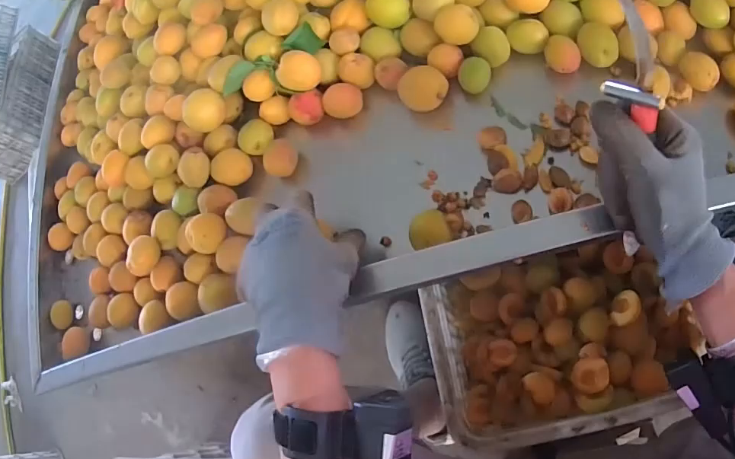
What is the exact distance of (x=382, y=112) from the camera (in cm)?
49.9

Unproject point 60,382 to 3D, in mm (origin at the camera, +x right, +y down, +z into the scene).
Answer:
(-399, 172, 482)

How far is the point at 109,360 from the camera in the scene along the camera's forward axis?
45.4 centimetres

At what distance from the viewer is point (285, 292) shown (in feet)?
1.033

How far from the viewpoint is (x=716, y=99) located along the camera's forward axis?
0.365 meters

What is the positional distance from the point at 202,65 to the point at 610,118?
0.439 meters

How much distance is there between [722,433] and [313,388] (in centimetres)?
31.4

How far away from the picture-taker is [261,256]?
341 mm

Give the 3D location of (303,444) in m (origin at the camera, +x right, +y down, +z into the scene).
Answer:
(-0.044, 0.139, 0.282)

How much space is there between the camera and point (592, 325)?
489 mm

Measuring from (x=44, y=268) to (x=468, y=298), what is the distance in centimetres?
60.4

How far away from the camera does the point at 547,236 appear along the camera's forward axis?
344mm

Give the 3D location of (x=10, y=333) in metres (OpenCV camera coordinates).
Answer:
(-1.280, 0.289, 1.276)

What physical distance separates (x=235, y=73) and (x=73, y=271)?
0.377 m

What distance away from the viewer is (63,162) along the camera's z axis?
0.629 m

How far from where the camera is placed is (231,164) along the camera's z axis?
493 millimetres

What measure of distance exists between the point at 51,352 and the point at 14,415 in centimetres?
106.7
